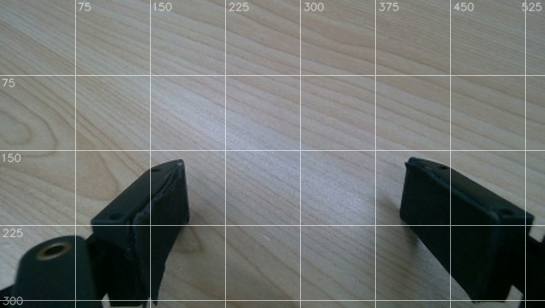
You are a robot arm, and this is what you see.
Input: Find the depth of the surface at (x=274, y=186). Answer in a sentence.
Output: That's 112 millimeters.
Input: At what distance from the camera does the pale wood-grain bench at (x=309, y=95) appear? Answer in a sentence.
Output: I'd estimate 133 millimeters.
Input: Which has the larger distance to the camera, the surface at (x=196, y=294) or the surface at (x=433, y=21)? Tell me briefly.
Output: The surface at (x=433, y=21).
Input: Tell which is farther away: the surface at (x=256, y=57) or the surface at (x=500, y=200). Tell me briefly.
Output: The surface at (x=256, y=57), by depth.
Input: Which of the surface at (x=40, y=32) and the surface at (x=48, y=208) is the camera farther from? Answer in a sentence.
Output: The surface at (x=40, y=32) sits farther back.
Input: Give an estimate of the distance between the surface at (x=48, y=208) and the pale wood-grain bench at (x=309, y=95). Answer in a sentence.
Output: They're about 118 millimeters apart.
